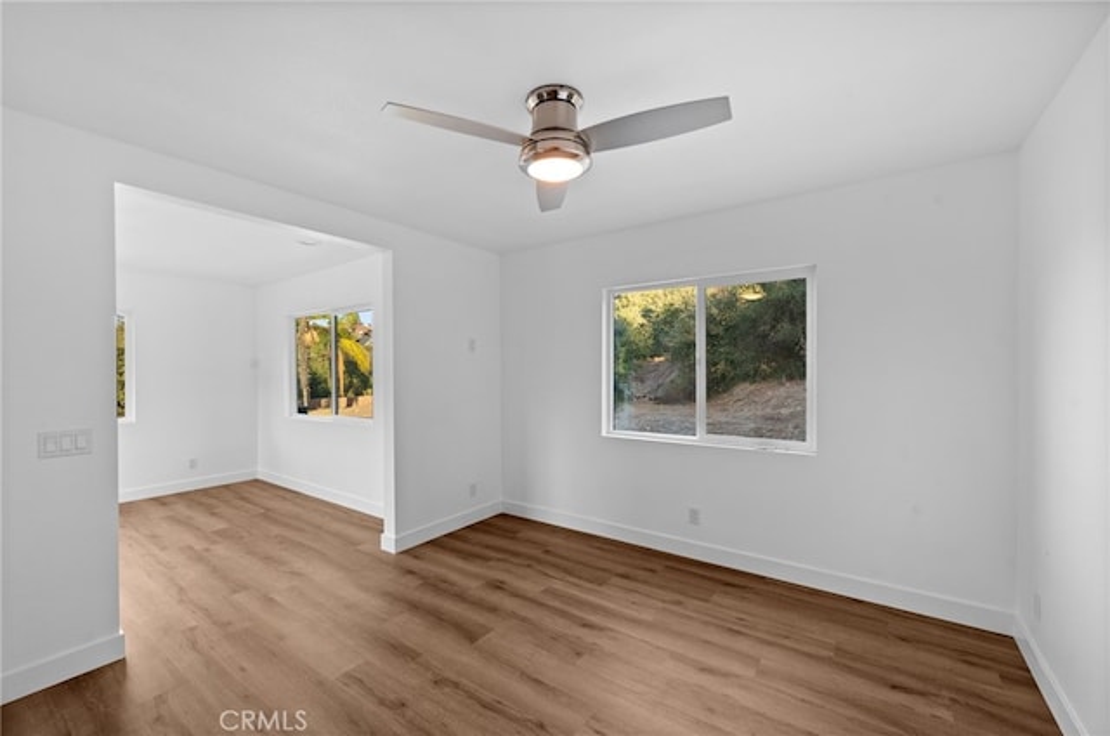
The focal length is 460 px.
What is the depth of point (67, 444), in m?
2.05
